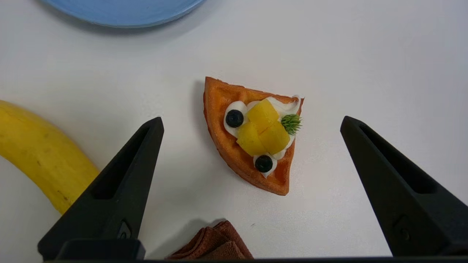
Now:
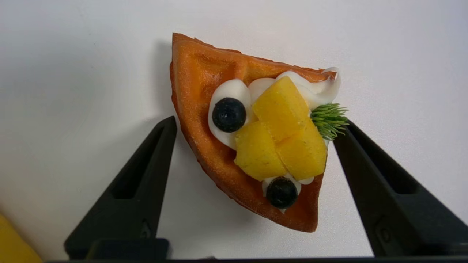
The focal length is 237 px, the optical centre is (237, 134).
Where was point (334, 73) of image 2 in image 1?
[297, 98]
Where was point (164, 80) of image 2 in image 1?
[199, 103]
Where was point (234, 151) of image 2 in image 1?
[237, 138]
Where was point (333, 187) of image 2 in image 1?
[308, 176]
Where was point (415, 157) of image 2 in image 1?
hidden
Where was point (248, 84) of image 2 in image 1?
[246, 104]
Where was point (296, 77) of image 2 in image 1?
[273, 100]
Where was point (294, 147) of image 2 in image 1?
[268, 134]
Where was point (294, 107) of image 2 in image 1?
[268, 114]
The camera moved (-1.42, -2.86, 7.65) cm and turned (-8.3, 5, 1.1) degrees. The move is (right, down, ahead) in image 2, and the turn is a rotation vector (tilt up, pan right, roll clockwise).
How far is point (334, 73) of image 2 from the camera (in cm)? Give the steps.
Match in image 1: (297, 98)
Lens distortion: small
With the camera's turn undone = (297, 98) rotated by (8.3, -5, -1.1) degrees = (276, 62)
Parallax in x = 276 - 334 = -58 px
Pixels from centre = 276 - 237 = 39 px
Depth = (focal length * move right - pixels from centre * move ahead) / parallax = (237 * (-1.42) - 39 * 7.65) / (-58) = (-336.54 - 298.35) / (-58) = -634.89 / (-58) = 10.9 cm
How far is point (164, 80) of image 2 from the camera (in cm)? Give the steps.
Match in image 1: (199, 103)
Lens distortion: small
With the camera's turn undone = (199, 103) rotated by (8.3, -5, -1.1) degrees = (175, 67)
Parallax in y = 67 - 80 = -13 px
Pixels from centre = 67 - 134 = -67 px
Depth = (focal length * move down - pixels from centre * move ahead) / parallax = (237 * (-2.86) - (-67) * 7.65) / (-13) = (-677.82 - (-512.55)) / (-13) = -165.27 / (-13) = 12.7 cm
